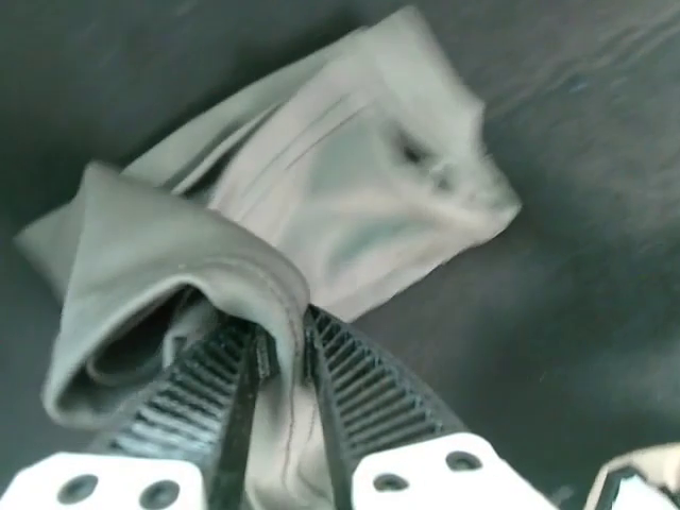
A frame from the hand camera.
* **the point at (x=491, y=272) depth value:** 23 centimetres
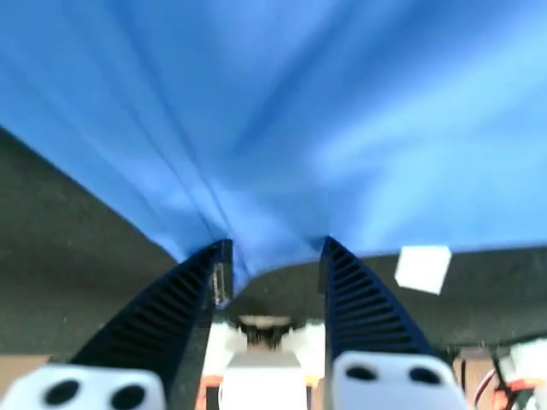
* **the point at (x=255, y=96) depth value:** 11 centimetres
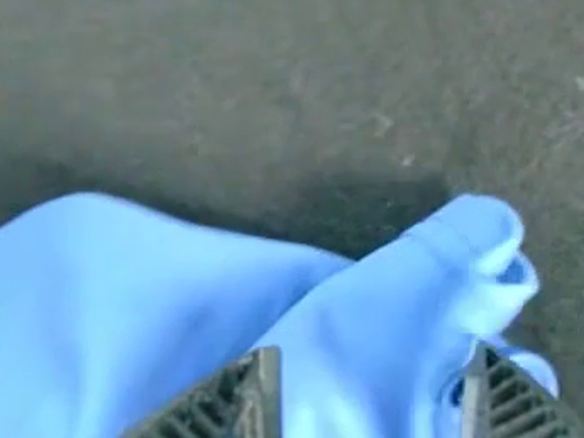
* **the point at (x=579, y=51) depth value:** 15 centimetres
